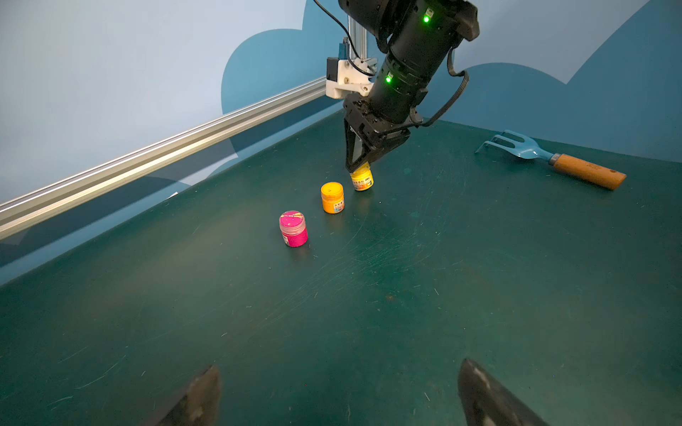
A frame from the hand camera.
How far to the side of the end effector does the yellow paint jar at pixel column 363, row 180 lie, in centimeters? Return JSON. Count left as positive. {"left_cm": -4.3}
